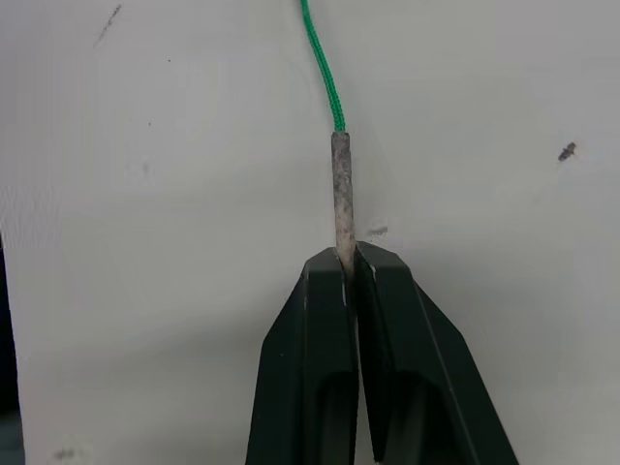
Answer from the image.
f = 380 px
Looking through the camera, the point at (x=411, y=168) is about 10.8 centimeters away.
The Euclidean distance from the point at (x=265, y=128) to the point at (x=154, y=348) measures 6.8 centimeters.
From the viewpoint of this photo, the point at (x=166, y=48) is 12.4 centimeters away.
